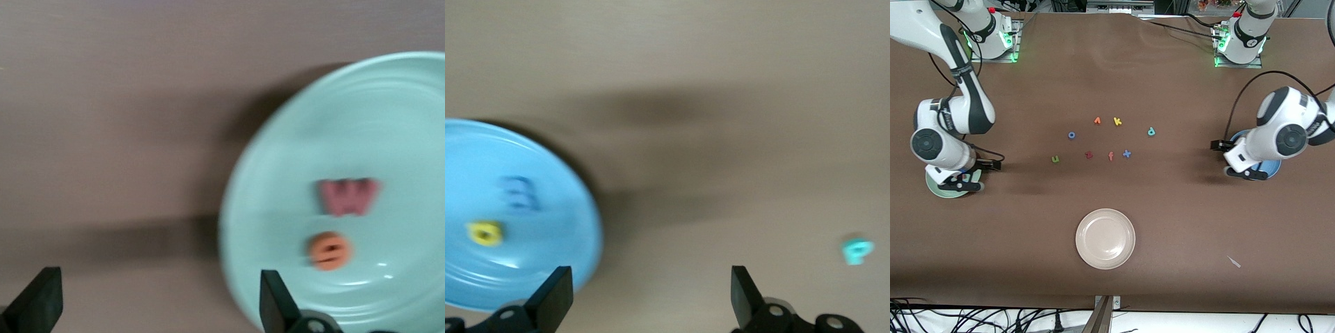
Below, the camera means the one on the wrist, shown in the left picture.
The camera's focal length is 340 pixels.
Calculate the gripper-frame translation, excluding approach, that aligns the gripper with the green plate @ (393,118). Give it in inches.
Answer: right by 5.3, then up by 3.0
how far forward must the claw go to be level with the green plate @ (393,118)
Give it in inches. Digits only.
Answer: 1.8
